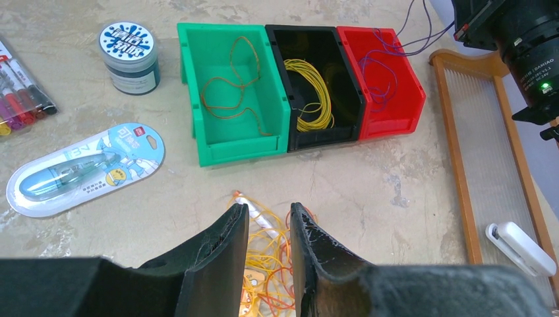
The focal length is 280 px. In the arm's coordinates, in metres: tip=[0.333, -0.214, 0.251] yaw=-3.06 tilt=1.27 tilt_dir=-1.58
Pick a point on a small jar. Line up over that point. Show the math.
Small jar: at (128, 56)
Going straight down, the gripper lands at: (221, 256)
Gap right in the image ≈ -0.137 m
Gap up in the image ≈ 0.215 m
Image right, in the arm's axes = (cos(yaw), sin(yaw)) = (cos(-3.06), sin(-3.06)) = (-0.997, -0.082)
Image up, in the arm's axes = (-sin(yaw), cos(yaw)) = (0.082, -0.997)
Move = gap right × image right + gap up × image up = -0.137 × (-0.997, -0.082) + 0.215 × (0.082, -0.997) = (0.154, -0.203) m
New position = tip + move = (0.333, -0.214) + (0.154, -0.203) = (0.487, -0.417) m
Length of the move = √(0.154² + (-0.203)²) = 0.255 m
Lined up before moving (within 0.02 m)? 0.255 ≥ 0.02, so no
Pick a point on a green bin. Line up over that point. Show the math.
Green bin: at (231, 98)
Going straight down, the gripper lands at: (221, 256)
Gap right in the image ≈ -0.007 m, ignoring height (the point only appears right of the landing spot because of the viewpoint)
Gap up in the image ≈ 0.227 m
Image right, in the arm's axes = (cos(yaw), sin(yaw)) = (cos(-3.06), sin(-3.06)) = (-0.997, -0.082)
Image up, in the arm's axes = (-sin(yaw), cos(yaw)) = (0.082, -0.997)
Move = gap right × image right + gap up × image up = -0.007 × (-0.997, -0.082) + 0.227 × (0.082, -0.997) = (0.026, -0.226) m
New position = tip + move = (0.333, -0.214) + (0.026, -0.226) = (0.359, -0.440) m
Length of the move = √(0.026² + (-0.226)²) = 0.227 m
Lined up before moving (within 0.02 m)? 0.227 ≥ 0.02, so no
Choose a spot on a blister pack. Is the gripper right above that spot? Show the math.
Blister pack: at (86, 168)
Going straight down, the gripper lands at: (221, 256)
Gap right in the image ≈ -0.167 m
Gap up in the image ≈ 0.092 m
Image right, in the arm's axes = (cos(yaw), sin(yaw)) = (cos(-3.06), sin(-3.06)) = (-0.997, -0.082)
Image up, in the arm's axes = (-sin(yaw), cos(yaw)) = (0.082, -0.997)
Move = gap right × image right + gap up × image up = -0.167 × (-0.997, -0.082) + 0.092 × (0.082, -0.997) = (0.174, -0.078) m
New position = tip + move = (0.333, -0.214) + (0.174, -0.078) = (0.507, -0.292) m
Length of the move = √(0.174² + (-0.078)²) = 0.191 m
Lined up (within 0.02 m)? 0.191 ≥ 0.02, so no
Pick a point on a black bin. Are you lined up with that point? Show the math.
Black bin: at (310, 92)
Going straight down, the gripper lands at: (221, 256)
Gap right in the image ≈ 0.123 m
Gap up in the image ≈ 0.267 m
Image right, in the arm's axes = (cos(yaw), sin(yaw)) = (cos(-3.06), sin(-3.06)) = (-0.997, -0.082)
Image up, in the arm's axes = (-sin(yaw), cos(yaw)) = (0.082, -0.997)
Move = gap right × image right + gap up × image up = 0.123 × (-0.997, -0.082) + 0.267 × (0.082, -0.997) = (-0.101, -0.276) m
New position = tip + move = (0.333, -0.214) + (-0.101, -0.276) = (0.232, -0.490) m
Length of the move = √((-0.101)² + (-0.276)²) = 0.294 m
Lined up (within 0.02 m)? 0.294 ≥ 0.02, so no
